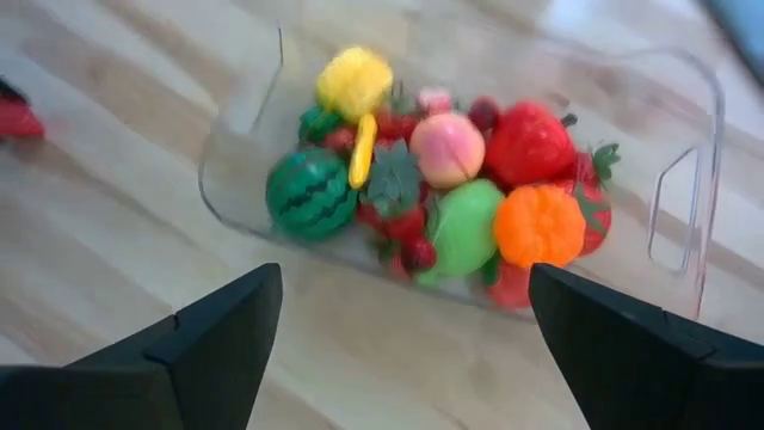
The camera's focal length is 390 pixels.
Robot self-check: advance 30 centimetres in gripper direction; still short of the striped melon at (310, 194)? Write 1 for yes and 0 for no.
0

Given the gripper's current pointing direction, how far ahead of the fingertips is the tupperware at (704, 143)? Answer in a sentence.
Along the tool axis, the tupperware at (704, 143) sits beyond the tool tip by 22.6 centimetres.

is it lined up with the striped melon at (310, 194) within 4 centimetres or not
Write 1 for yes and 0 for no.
0

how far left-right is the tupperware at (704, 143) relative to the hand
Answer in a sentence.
Measured left/right from the fingertips, the tupperware at (704, 143) sits 25.9 centimetres right.

